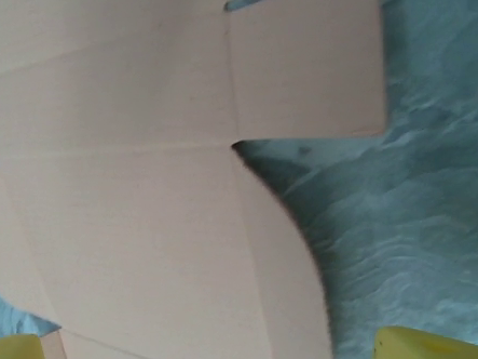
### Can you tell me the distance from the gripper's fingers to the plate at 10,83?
I can't find the plate in this picture.

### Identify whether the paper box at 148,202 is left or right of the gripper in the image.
Pretty sure it's left.

